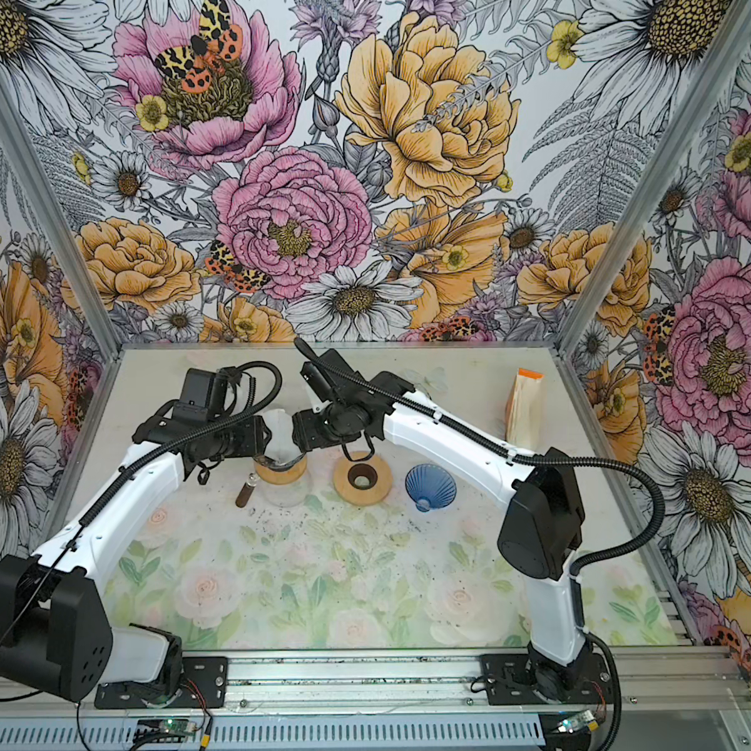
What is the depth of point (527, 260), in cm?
109.2
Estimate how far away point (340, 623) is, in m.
0.813
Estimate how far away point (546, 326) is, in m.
1.250
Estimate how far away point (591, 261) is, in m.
1.097
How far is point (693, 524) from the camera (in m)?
0.862
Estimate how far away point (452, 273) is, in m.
1.112
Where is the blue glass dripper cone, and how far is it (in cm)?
(427, 494), 95.0 cm
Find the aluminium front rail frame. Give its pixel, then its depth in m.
(725, 691), 0.751 m
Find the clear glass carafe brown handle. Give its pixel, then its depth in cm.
(279, 489), 96.6 cm
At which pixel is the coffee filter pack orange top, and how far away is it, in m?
(521, 415), 1.003 m
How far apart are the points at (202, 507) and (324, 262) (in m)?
0.595
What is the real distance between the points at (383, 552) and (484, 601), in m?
0.191
